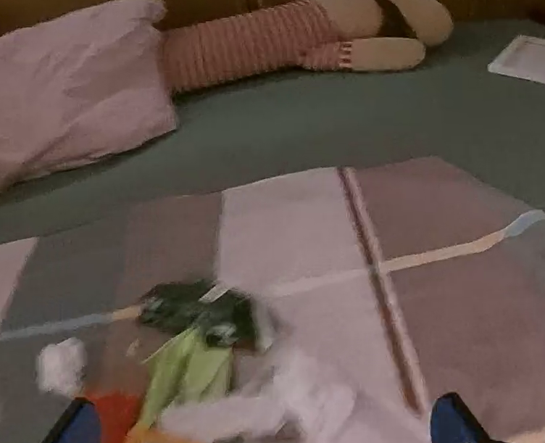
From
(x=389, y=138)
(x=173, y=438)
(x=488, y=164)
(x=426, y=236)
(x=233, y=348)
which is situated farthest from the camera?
(x=389, y=138)

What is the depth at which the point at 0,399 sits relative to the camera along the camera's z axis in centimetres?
34.4

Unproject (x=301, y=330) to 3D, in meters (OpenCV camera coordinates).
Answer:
(0.024, 0.089, 0.360)

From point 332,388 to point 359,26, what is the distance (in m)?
0.85

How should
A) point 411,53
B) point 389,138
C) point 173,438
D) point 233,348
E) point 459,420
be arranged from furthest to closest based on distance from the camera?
point 411,53, point 389,138, point 233,348, point 173,438, point 459,420

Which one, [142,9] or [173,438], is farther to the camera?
[142,9]

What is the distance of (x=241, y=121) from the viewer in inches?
29.90

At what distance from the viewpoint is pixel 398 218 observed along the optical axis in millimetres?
458

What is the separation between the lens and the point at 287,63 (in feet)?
3.08

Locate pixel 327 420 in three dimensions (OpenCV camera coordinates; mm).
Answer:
(36, 125, 262)

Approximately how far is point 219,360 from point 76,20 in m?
0.88

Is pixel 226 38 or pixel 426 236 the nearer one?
pixel 426 236

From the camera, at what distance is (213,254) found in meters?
0.46

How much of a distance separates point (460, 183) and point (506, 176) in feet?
0.27

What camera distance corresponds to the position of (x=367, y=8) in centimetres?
90.4

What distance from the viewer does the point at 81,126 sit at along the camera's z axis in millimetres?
726

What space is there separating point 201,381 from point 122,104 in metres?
0.61

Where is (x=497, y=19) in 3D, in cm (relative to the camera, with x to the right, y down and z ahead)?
(74.3, -70.2, 125.5)

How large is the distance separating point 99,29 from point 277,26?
38.2cm

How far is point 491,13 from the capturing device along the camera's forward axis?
1245 mm

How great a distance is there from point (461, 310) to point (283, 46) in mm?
744

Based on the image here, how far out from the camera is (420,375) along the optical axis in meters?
0.30
